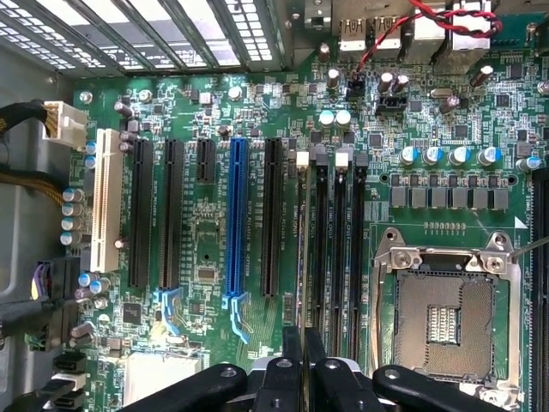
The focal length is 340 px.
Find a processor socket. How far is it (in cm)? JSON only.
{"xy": [442, 313], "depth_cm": 18.3}
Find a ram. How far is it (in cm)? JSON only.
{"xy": [302, 258], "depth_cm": 19.4}
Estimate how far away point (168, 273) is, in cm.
19.9
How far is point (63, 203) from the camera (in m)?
0.217
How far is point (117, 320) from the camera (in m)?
0.212
